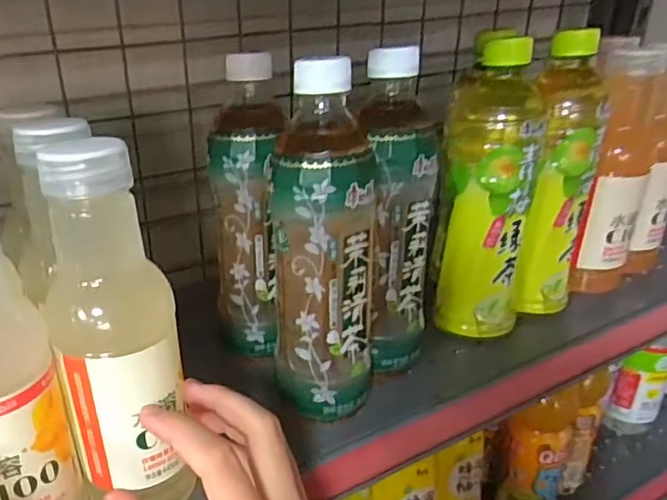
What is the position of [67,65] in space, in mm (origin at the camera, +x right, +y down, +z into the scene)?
(-255, -175, 537)

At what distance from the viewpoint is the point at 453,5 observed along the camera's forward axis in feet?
2.246

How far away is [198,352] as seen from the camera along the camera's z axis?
0.556 m

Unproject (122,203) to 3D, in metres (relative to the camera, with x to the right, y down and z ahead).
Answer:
(-0.098, -0.021, 0.258)

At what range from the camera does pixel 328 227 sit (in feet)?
1.066

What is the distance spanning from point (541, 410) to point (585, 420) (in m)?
0.084

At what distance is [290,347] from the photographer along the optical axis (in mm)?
361

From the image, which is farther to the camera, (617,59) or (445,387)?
(617,59)

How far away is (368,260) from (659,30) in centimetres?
94.2

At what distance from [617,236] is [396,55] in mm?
291

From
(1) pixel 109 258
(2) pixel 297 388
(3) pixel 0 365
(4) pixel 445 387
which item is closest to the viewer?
(3) pixel 0 365

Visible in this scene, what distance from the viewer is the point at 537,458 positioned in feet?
2.031

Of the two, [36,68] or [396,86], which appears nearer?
[396,86]

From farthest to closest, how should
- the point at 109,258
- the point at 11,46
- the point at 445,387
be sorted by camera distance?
the point at 11,46 → the point at 445,387 → the point at 109,258

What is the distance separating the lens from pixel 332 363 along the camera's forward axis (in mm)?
359

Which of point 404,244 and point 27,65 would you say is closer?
point 404,244

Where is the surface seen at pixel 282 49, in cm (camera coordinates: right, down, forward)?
(-5.3, -18.8, 57.1)

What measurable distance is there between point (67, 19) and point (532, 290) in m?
0.478

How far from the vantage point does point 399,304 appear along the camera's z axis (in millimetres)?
411

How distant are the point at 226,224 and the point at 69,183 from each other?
168mm

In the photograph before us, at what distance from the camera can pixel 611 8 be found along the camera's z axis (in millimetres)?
856

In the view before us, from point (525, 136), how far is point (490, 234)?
0.071 meters

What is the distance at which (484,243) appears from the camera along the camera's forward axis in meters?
0.456
